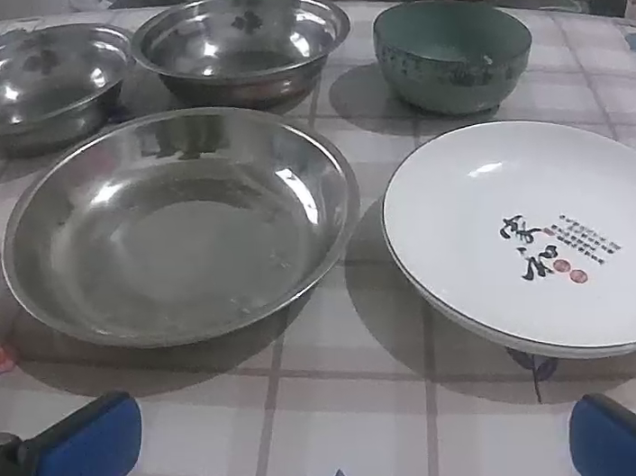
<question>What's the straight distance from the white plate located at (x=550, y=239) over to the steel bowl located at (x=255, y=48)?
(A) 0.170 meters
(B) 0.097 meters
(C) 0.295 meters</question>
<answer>C</answer>
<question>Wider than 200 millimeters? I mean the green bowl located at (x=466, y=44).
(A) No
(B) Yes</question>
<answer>A</answer>
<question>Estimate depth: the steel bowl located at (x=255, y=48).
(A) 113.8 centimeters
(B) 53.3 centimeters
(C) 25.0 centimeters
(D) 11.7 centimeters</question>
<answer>B</answer>
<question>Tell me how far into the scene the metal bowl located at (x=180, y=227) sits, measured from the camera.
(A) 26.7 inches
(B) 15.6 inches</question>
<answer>B</answer>
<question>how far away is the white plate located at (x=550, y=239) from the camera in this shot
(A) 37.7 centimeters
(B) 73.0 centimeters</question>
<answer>A</answer>
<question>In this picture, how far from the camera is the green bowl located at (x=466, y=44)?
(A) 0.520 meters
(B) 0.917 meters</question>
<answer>A</answer>
